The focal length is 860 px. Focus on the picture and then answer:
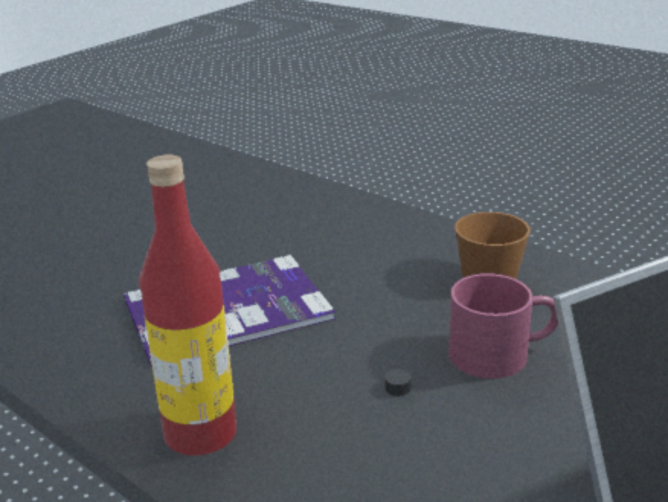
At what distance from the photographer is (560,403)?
0.92m

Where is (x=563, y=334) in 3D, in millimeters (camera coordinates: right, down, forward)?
(186, 68, 718)

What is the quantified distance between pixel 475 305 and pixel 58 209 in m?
0.72

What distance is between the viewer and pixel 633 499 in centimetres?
74.4

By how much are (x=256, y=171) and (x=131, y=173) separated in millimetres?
221

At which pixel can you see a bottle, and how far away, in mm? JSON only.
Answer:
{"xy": [185, 322], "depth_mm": 781}

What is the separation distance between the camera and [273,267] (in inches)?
45.65

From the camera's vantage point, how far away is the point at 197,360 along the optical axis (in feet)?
2.64

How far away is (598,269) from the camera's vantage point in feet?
3.78

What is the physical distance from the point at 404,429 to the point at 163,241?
317 mm

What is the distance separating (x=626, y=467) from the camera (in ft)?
2.43

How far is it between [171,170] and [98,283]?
18.68 inches

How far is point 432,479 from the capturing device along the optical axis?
2.697ft

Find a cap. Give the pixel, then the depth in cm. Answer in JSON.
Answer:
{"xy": [397, 382], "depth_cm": 92.8}

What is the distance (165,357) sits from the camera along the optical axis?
804mm

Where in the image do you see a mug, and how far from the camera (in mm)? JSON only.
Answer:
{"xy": [493, 334], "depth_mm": 927}

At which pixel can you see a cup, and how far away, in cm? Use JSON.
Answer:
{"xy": [491, 232], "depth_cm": 113.5}

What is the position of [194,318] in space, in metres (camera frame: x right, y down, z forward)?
(-0.127, 0.061, 0.782)
